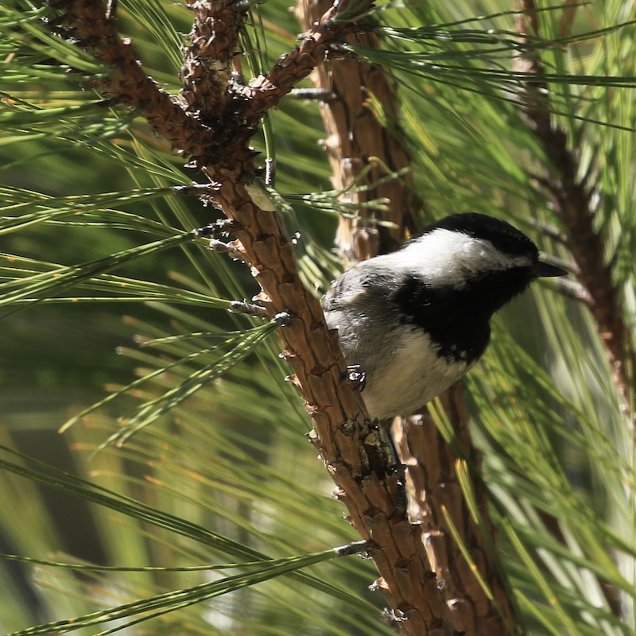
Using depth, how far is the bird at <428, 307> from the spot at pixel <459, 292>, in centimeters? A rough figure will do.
~1 centimeter
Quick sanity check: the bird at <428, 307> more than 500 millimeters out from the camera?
no
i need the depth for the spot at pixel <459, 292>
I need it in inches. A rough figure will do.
~14 inches
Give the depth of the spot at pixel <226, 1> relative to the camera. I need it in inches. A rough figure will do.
~10 inches
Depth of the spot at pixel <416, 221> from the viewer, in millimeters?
~366 millimeters
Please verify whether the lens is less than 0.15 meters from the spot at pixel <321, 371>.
no
